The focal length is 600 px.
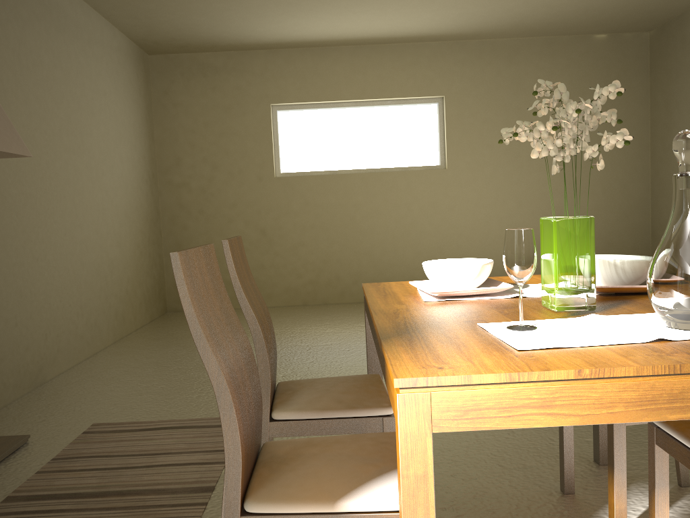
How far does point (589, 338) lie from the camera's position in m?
1.25

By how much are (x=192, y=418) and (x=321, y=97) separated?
4.61 m

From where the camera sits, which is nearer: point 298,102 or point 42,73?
point 42,73

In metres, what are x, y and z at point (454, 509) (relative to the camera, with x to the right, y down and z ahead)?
(0.39, 0.90, 2.15)

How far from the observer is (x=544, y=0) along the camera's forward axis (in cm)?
567

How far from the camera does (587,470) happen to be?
7.90 ft

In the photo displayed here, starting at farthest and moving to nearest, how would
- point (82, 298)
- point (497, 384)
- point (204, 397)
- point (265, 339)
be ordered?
point (82, 298), point (204, 397), point (265, 339), point (497, 384)

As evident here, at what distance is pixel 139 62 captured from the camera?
6.54 meters

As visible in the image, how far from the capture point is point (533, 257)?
1.35 metres

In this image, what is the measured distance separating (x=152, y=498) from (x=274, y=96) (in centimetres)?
539

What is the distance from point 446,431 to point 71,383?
3.74 m

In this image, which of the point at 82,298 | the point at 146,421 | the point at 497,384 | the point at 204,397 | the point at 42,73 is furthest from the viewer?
the point at 82,298

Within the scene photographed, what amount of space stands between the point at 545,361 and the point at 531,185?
631 cm

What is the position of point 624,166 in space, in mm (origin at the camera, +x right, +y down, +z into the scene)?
(3289, -1091, 7037)

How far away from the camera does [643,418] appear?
3.46ft

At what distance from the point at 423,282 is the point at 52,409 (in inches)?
103

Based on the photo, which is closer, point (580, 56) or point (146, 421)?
point (146, 421)

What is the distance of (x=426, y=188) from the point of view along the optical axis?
23.1 feet

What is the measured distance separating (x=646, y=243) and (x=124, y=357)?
5912 millimetres

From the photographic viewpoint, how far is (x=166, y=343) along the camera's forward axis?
5.31 metres

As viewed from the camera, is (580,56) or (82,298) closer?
(82,298)

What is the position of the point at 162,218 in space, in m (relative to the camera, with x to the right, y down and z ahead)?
(-2.15, -0.47, 7.03)

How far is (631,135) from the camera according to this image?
23.0ft
